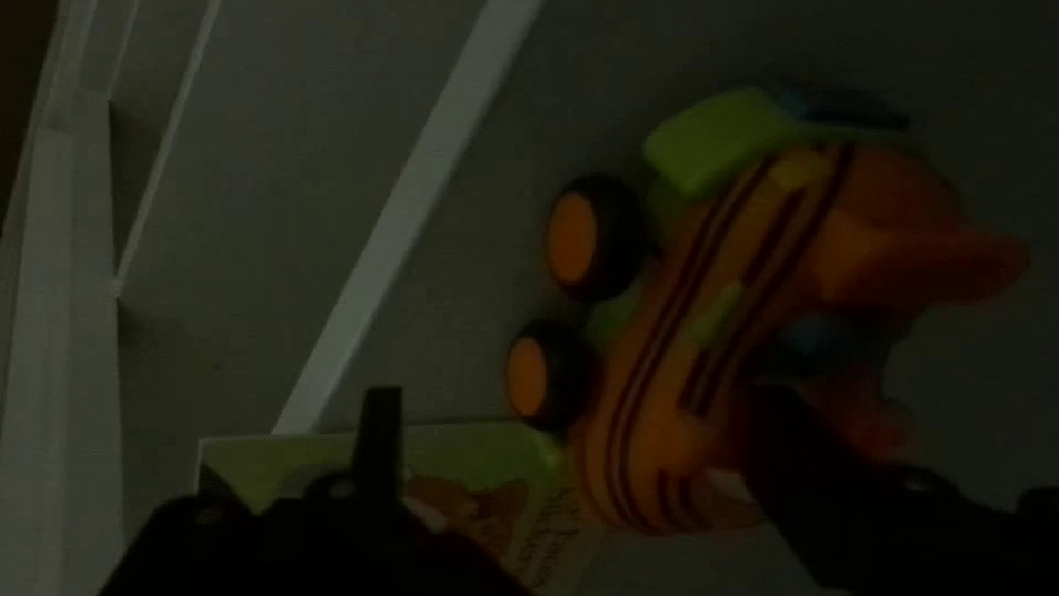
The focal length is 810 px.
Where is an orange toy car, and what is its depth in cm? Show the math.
Location: (759, 275)
Edges: (565, 440), (933, 170)
Size in pixels = √((933 - 565)² + (440 - 170)²) = 456 px
Actual size ≈ 10.1 cm
Distance = focal length · actual size / size in pixels = 810 · 10.1 / 456 = 17.9 cm
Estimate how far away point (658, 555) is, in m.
0.314
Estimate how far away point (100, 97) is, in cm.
71.6
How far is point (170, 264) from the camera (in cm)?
49.7
